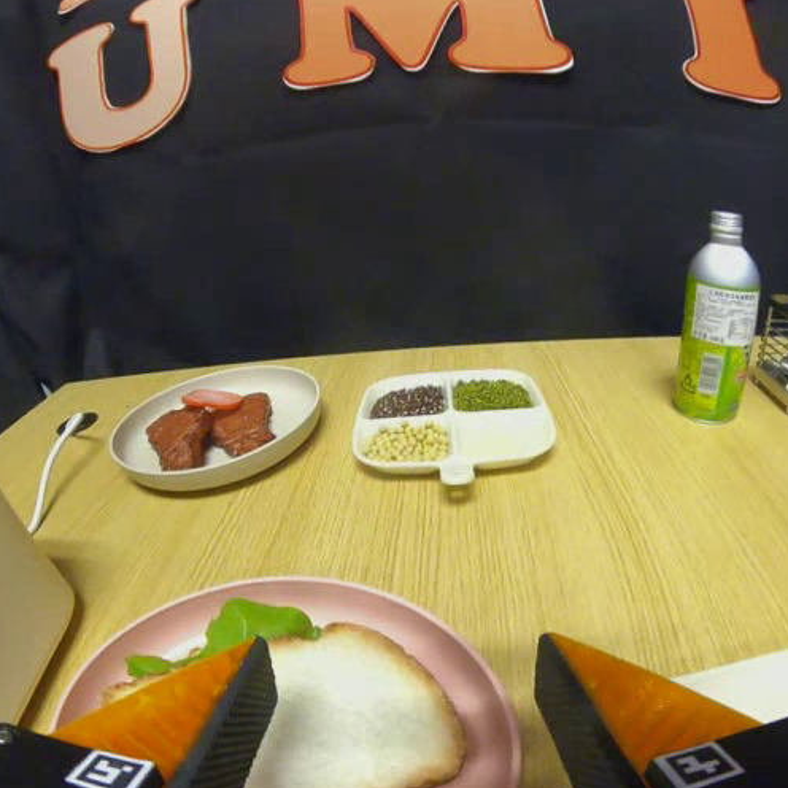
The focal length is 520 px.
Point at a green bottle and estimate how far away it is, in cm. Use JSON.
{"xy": [718, 318], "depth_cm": 35.8}
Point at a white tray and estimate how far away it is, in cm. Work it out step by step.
Pixel: (499, 437)
Endpoints: (352, 434), (553, 421)
Apparent size = sqrt((553 - 352)**2 + (434 - 421)**2) = 201 px
Actual size ~ 17.3 cm
Distance from the camera = focal length * actual size / apparent size = 520 * 17.3 / 201 = 44.8 cm
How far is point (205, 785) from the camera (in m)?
0.076
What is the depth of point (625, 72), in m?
0.454
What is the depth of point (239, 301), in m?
0.760
